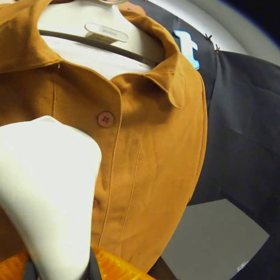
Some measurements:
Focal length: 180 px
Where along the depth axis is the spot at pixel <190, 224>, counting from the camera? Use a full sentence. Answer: The spot at pixel <190, 224> has a depth from the camera of 41.8 cm.
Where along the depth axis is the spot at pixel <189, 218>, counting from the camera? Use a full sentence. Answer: The spot at pixel <189, 218> has a depth from the camera of 44.2 cm.
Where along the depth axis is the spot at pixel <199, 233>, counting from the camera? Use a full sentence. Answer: The spot at pixel <199, 233> has a depth from the camera of 38.1 cm.
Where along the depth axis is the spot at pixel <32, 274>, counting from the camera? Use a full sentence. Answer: The spot at pixel <32, 274> has a depth from the camera of 6.5 cm.
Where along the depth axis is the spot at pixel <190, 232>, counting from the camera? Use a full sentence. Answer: The spot at pixel <190, 232> has a depth from the camera of 37.8 cm.
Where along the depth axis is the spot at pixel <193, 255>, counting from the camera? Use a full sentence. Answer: The spot at pixel <193, 255> has a depth from the camera of 29.6 cm.
